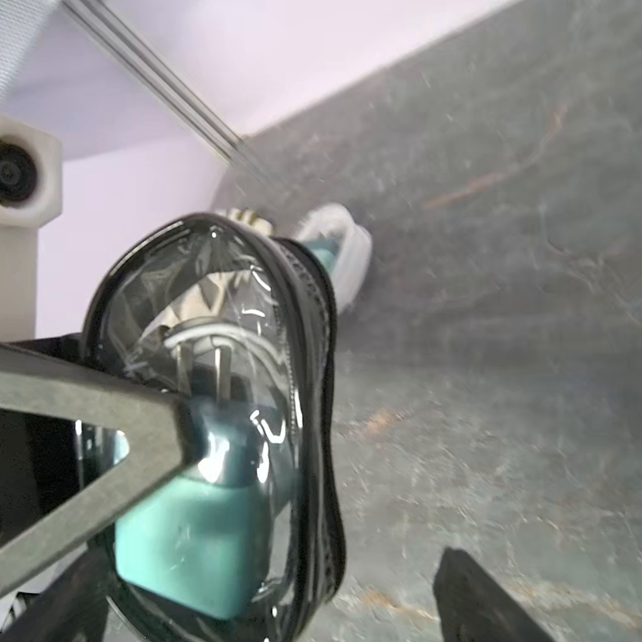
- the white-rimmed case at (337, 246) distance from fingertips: 28.6 cm
